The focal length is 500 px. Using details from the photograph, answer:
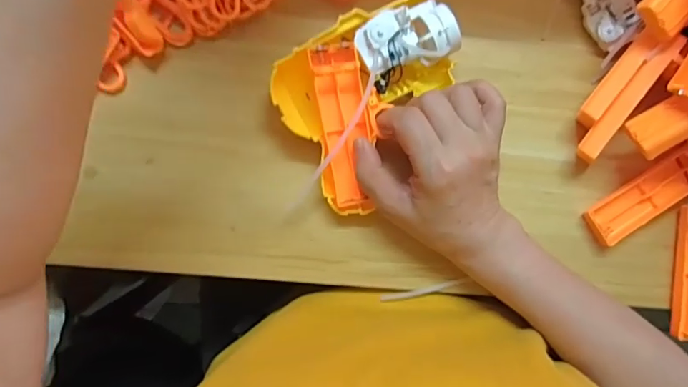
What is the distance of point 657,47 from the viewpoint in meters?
0.334

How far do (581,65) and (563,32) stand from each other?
0.030 metres

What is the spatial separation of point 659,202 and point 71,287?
70.9cm

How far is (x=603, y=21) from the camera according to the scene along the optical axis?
36.6cm

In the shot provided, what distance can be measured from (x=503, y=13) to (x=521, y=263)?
0.653 ft

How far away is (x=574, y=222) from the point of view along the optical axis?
15.13 inches

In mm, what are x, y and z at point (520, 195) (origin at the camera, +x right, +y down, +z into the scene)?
(143, 2, 388)

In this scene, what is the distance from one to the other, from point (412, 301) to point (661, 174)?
22.9cm

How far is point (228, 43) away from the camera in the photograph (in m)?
0.385

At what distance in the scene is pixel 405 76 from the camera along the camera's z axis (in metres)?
0.365

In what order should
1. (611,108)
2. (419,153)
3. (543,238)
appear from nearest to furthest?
(419,153) → (611,108) → (543,238)

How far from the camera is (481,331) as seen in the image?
325 millimetres

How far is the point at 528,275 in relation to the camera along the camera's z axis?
0.333 m

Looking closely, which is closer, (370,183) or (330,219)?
(370,183)

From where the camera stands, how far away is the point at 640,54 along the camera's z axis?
340mm

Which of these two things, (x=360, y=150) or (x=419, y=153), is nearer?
(x=419, y=153)

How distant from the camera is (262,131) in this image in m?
0.389

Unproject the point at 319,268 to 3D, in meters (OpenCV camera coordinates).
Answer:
(-0.017, 0.056, 0.383)

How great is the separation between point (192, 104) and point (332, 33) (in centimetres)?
11.7

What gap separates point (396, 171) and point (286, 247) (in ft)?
0.327

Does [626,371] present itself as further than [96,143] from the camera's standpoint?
No

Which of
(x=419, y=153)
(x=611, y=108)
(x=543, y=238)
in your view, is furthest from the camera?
(x=543, y=238)

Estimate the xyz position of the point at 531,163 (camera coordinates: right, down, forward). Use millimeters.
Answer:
(151, -25, 388)
